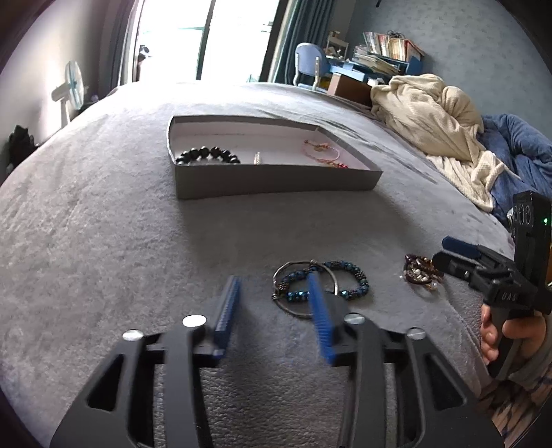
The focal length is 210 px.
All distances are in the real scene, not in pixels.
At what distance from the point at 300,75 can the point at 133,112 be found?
1.51m

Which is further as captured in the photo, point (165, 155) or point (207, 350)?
point (165, 155)

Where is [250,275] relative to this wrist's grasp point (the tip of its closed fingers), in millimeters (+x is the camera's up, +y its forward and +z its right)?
(2, 13, -17)

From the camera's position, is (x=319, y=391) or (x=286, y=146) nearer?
(x=319, y=391)

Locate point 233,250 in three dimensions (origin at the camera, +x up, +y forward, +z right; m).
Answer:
(-0.017, 0.157, -0.032)

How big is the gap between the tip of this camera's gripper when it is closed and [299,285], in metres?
0.02

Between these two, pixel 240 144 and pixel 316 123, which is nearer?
pixel 240 144

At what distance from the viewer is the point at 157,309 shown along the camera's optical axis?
104 mm

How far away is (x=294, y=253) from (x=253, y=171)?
0.287ft

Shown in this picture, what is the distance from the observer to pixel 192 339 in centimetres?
6.6

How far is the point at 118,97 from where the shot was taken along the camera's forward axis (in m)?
0.49

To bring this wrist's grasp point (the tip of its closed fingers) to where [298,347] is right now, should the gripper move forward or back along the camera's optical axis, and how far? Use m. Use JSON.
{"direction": "back", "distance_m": 0.025}

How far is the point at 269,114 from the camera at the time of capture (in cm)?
51.4

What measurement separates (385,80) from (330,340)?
1686 mm

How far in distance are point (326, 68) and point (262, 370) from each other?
5.393 ft

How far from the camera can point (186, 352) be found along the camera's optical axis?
0.06m

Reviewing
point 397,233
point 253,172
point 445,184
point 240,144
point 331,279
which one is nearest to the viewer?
point 331,279

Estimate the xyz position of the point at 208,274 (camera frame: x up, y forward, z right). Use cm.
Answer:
(-3.1, 13.5, -4.6)

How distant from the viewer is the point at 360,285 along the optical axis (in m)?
0.15

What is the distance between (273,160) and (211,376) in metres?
0.28

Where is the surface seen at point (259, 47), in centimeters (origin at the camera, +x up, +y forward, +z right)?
(220.5, 188.3, -20.7)

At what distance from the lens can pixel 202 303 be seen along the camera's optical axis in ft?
0.38

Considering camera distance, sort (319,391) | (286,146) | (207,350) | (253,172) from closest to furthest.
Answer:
(207,350)
(319,391)
(253,172)
(286,146)

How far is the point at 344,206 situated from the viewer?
9.80 inches

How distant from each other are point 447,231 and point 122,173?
0.50 meters

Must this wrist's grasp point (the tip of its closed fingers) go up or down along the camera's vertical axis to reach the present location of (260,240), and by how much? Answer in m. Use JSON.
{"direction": "up", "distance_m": 0.025}

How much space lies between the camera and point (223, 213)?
7.31 inches
